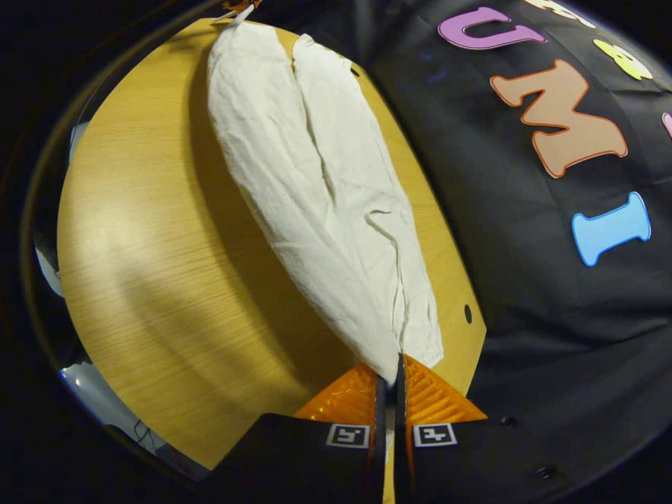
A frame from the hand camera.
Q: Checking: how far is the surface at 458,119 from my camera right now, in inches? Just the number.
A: 21.7
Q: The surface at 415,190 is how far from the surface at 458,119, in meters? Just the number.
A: 0.309
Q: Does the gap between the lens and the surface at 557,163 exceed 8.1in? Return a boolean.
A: True
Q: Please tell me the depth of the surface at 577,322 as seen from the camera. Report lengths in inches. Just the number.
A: 16.4
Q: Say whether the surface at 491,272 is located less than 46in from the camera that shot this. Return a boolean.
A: True
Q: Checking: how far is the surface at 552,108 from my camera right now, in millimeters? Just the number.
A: 336
